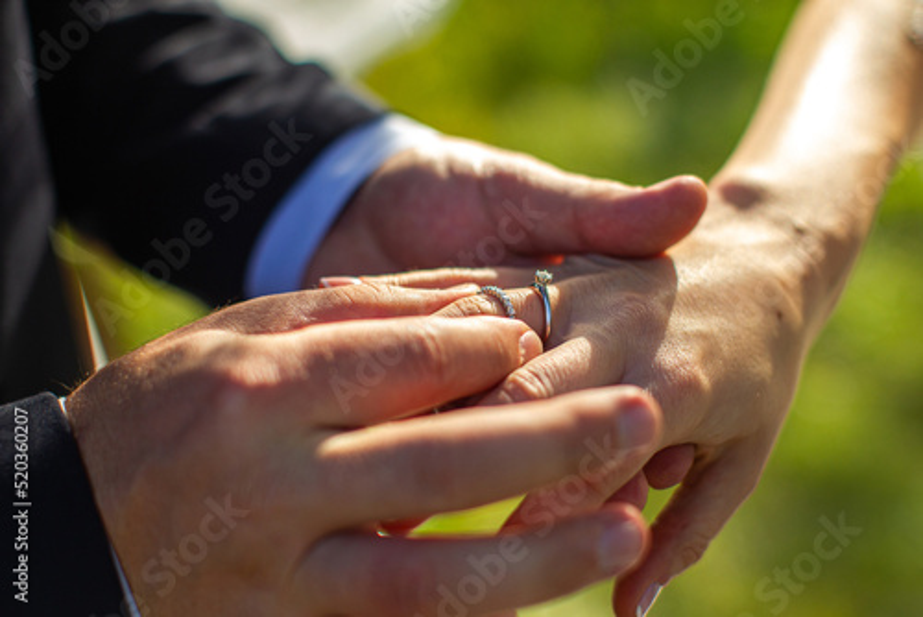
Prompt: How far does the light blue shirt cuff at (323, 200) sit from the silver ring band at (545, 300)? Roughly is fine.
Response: approx. 9 centimetres

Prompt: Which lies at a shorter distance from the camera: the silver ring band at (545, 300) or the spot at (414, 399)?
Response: the spot at (414, 399)

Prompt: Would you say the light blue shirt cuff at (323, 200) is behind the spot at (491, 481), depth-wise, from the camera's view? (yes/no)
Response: yes

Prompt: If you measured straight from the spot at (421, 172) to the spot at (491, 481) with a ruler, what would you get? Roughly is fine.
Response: approx. 14 centimetres

